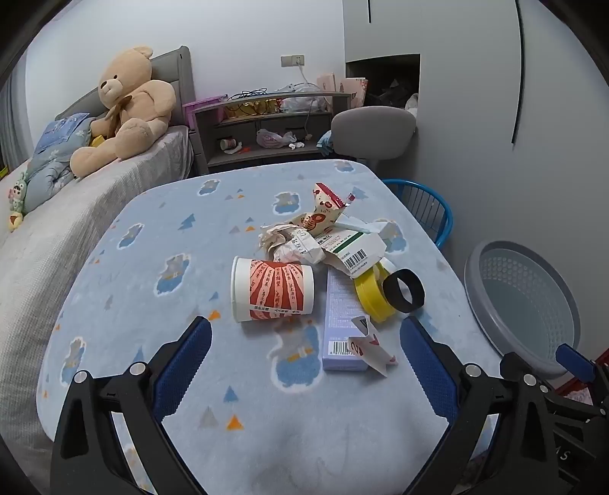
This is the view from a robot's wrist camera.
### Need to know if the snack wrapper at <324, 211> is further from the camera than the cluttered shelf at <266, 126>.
no

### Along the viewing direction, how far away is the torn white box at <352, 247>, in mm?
211 mm

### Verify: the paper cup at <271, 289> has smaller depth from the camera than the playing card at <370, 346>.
no

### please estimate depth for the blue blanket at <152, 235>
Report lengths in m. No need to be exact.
0.39 m

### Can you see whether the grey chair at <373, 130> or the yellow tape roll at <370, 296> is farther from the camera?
the grey chair

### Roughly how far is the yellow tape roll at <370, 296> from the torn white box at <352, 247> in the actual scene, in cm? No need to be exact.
5 cm

